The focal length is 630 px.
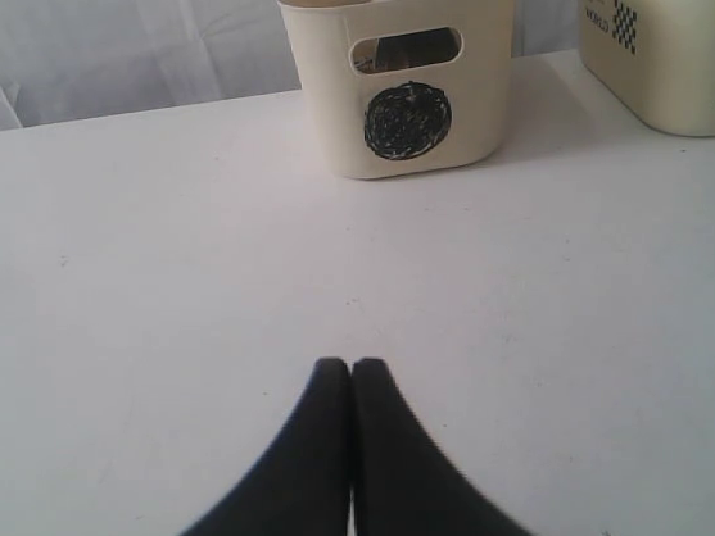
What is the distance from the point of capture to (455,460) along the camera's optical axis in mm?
297

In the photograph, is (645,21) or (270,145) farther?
(270,145)

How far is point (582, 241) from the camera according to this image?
415 mm

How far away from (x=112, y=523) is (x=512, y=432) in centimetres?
18.8

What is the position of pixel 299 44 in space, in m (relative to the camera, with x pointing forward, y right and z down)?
(0.439, -0.041, -0.158)

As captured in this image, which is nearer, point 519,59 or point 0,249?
point 0,249

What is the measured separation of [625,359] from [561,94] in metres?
0.341

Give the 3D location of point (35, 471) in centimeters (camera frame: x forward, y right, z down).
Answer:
(32.3, -16.2, 10.2)

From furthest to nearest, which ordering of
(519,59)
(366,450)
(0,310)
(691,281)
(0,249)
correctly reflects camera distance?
(519,59), (0,249), (0,310), (691,281), (366,450)

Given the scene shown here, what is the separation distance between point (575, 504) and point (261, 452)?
5.68 inches

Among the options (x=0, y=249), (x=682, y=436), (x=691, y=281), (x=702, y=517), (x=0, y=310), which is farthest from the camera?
(x=0, y=249)

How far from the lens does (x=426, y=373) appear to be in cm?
34.1

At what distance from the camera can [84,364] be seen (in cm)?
38.4

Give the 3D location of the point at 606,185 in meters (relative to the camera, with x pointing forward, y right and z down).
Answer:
(0.463, 0.181, -0.060)

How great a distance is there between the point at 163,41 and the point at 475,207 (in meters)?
0.467

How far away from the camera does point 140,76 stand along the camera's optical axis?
2.472 feet

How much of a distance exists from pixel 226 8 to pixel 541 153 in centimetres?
40.9

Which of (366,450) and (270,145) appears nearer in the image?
(366,450)

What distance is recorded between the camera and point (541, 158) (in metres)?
0.507

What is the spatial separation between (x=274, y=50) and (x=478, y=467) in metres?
0.584

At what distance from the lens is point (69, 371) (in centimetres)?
38.0

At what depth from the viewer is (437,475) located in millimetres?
80

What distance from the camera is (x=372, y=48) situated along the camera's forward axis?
1.456 ft
